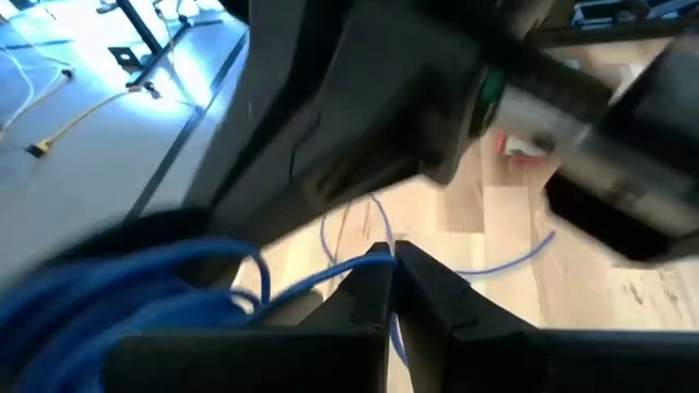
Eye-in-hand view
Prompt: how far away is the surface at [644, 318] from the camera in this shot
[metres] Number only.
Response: 0.244

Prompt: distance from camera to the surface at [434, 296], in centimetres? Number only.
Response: 6.8

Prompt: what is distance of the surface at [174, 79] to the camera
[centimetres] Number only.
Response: 232.8

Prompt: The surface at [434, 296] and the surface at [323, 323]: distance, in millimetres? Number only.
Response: 23

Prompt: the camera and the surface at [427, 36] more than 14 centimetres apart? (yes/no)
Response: No.

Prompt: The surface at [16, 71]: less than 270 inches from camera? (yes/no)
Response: Yes.

